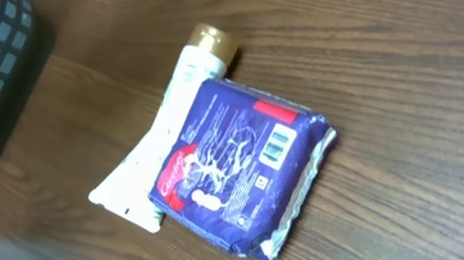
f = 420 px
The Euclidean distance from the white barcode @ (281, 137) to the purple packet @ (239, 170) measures 43 mm.
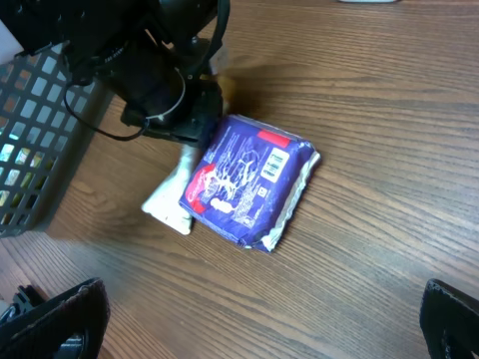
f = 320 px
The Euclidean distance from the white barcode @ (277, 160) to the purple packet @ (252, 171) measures 30 mm.
